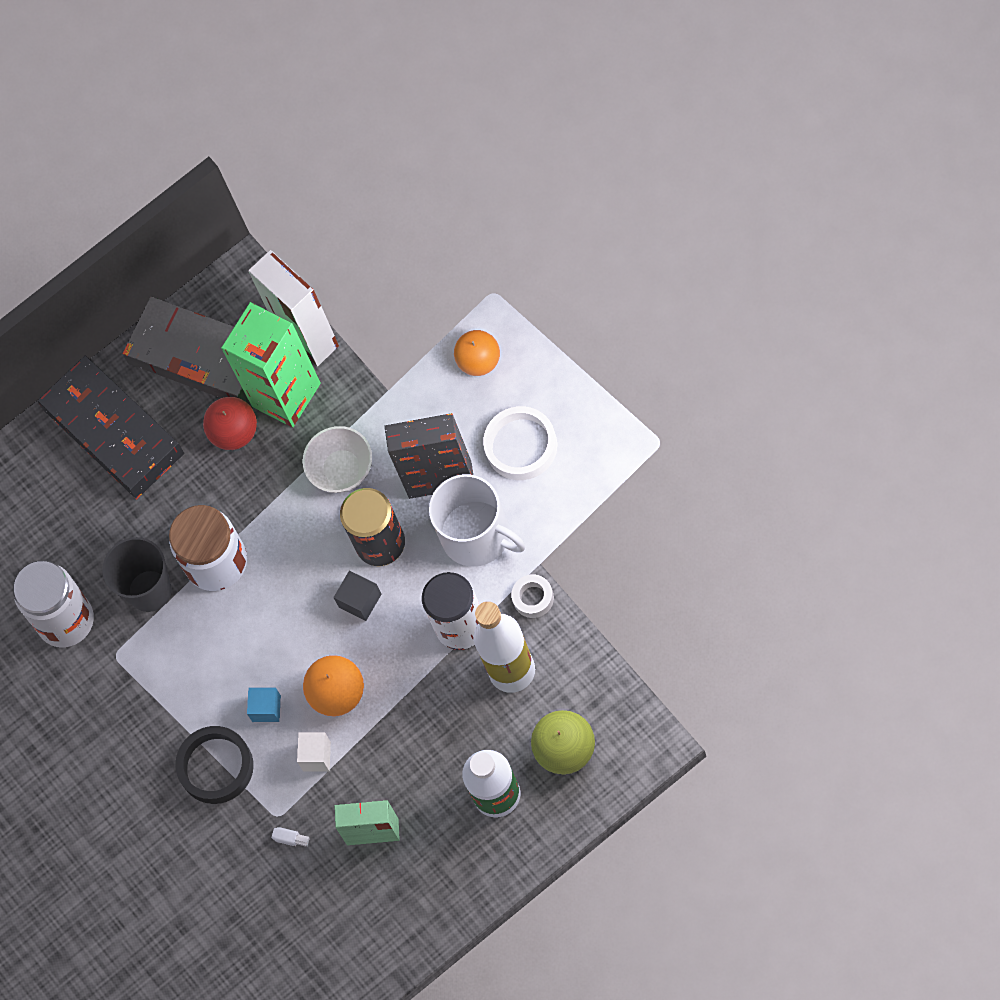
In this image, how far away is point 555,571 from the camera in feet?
19.515

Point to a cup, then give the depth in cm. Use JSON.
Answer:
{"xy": [138, 573], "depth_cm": 501.9}

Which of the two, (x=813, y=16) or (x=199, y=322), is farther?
(x=813, y=16)

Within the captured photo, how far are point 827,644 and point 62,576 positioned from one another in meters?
1.429

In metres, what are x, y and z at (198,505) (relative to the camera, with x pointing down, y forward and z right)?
(0.007, 4.929, -0.385)

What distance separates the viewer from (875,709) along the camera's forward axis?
580.5 centimetres

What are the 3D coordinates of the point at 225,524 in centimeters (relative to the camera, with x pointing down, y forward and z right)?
(3.1, 491.4, -35.0)

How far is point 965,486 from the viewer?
5.907 metres

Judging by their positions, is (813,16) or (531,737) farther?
(813,16)

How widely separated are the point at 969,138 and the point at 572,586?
0.962 m

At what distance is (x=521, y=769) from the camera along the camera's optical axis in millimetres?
4866

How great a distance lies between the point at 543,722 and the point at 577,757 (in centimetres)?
6.2

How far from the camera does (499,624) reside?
4.715 meters

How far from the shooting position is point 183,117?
6.305 m

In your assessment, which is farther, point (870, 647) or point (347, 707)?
point (870, 647)

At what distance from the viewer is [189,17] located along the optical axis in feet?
20.890

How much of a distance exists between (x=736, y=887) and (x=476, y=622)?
40.68 inches

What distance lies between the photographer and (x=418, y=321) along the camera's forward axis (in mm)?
6124
